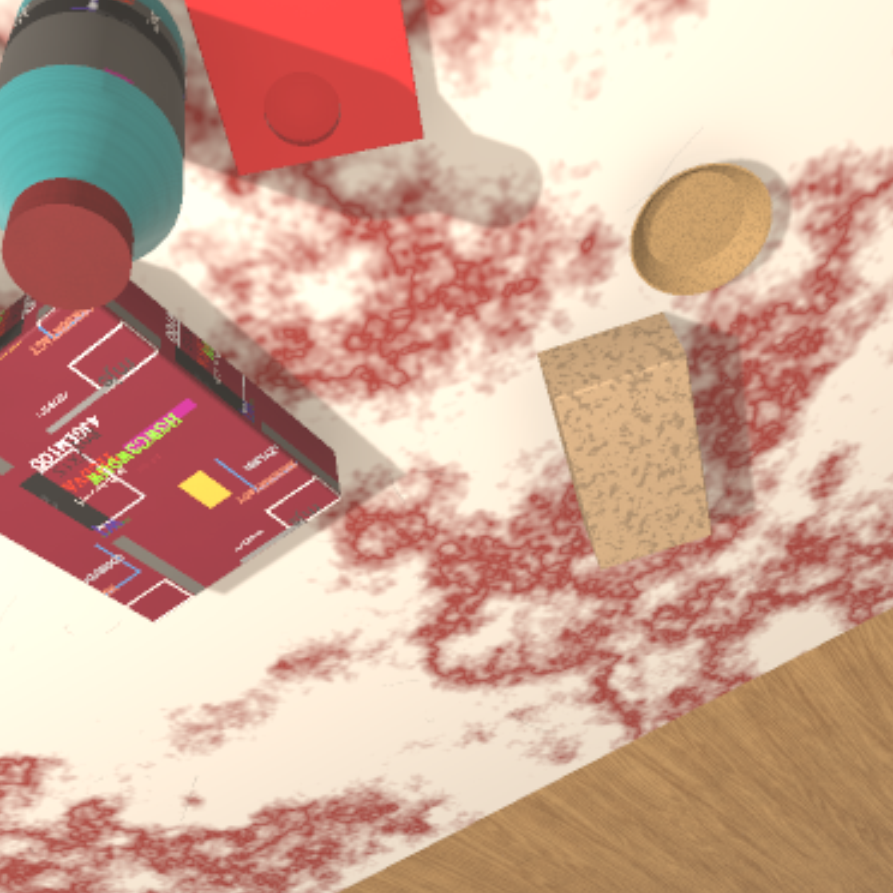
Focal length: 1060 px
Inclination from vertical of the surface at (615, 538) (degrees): 90°
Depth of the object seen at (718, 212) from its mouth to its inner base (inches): 0.4 inches
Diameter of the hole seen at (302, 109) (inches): 1.1 inches
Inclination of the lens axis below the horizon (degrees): 48°
